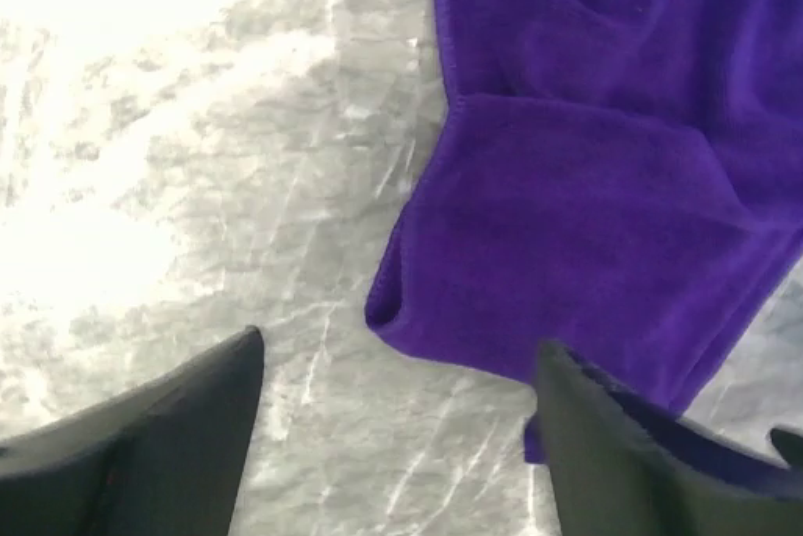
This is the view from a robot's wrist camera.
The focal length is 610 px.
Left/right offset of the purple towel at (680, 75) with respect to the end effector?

11.8 cm right

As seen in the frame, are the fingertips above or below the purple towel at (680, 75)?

below

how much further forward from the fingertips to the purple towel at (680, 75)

15.9 cm

